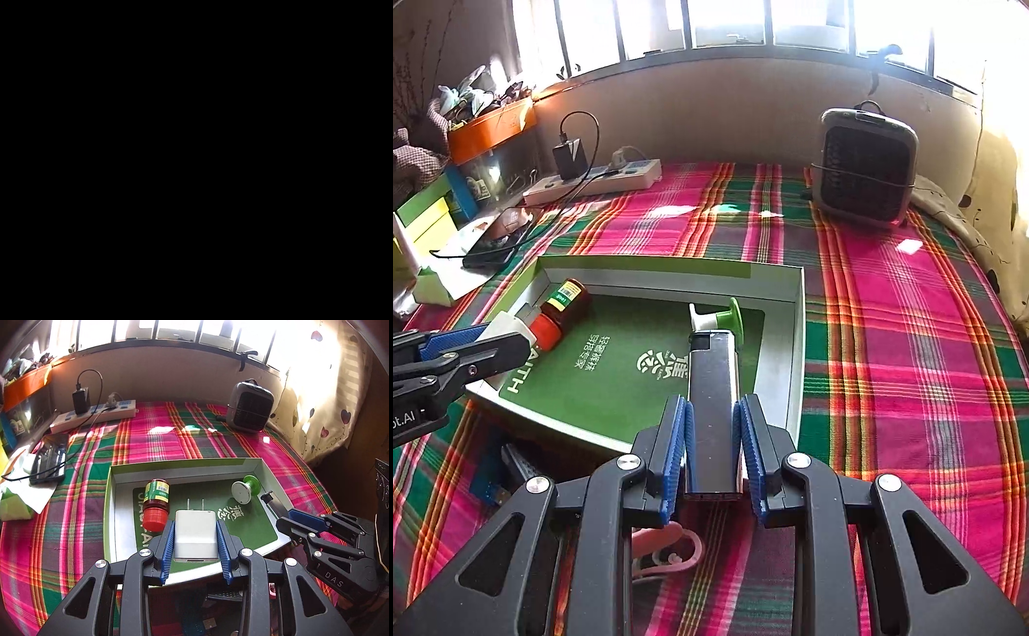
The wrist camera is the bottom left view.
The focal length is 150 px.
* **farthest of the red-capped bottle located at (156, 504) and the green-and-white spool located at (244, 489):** The green-and-white spool
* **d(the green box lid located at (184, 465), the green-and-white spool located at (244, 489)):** 0.088 metres
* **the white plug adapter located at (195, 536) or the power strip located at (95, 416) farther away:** The power strip
